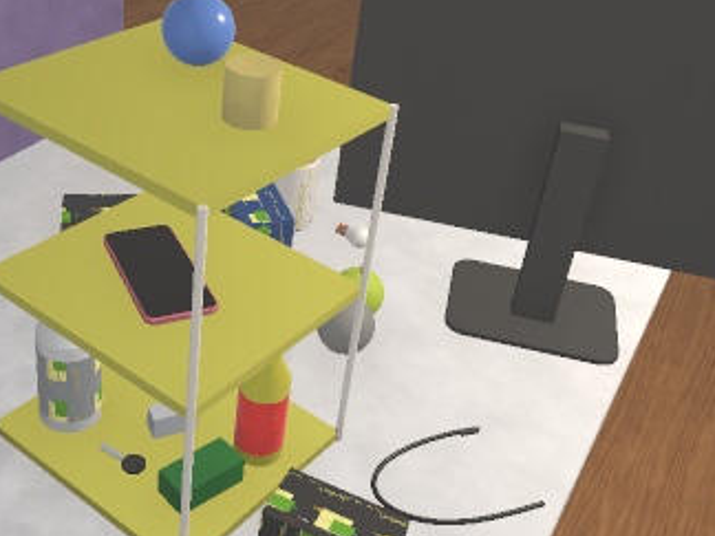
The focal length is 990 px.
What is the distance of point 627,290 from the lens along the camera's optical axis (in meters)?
1.432

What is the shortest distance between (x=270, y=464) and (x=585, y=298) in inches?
21.61

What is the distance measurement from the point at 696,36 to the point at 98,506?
807 mm

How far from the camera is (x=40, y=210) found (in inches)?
54.95

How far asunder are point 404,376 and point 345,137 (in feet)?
1.491

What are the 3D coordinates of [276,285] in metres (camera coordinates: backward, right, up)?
(-0.967, -0.079, -0.017)

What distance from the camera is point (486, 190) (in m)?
1.264

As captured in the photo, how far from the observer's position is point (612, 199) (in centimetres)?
124.2

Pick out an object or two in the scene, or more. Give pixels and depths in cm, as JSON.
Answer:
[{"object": "ball", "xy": [197, 29], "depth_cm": 85.0}, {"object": "bottle", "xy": [263, 413], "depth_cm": 99.5}]

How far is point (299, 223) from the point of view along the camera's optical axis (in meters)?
1.426

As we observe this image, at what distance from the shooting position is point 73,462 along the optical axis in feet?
3.289

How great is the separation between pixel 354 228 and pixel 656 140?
430 mm

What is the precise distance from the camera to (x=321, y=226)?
146.3 centimetres

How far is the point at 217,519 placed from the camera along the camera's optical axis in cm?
97.2

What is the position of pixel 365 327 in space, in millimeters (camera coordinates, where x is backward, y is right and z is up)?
(-1190, 8, -71)
